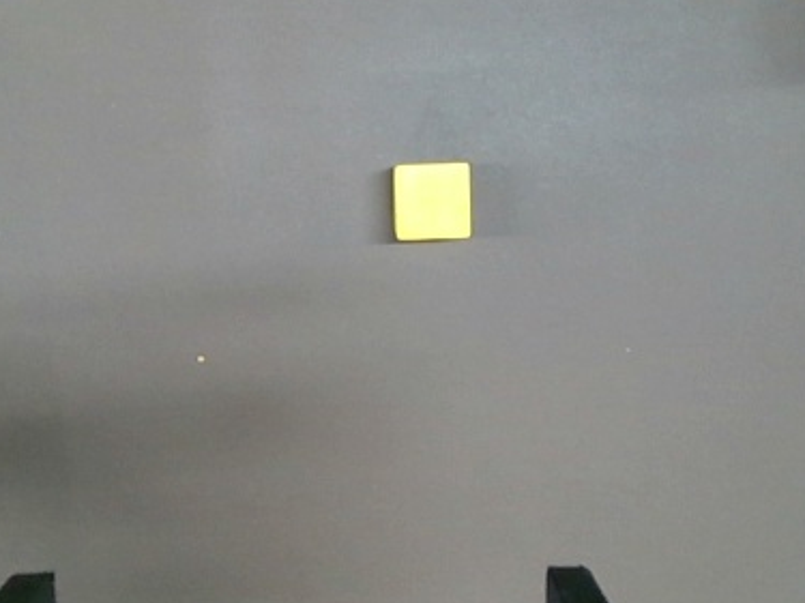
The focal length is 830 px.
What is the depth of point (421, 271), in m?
0.597
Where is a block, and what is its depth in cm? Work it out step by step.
Pixel: (432, 200)
Endpoints: (391, 201), (473, 201)
Size in the image = 473 − 391 = 82 px
Real size ≈ 5.4 cm
Distance = focal length × real size ÷ size in the image = 830 × 5.4 ÷ 82 = 54.7 cm
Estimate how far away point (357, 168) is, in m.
0.588
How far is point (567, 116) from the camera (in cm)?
58.0
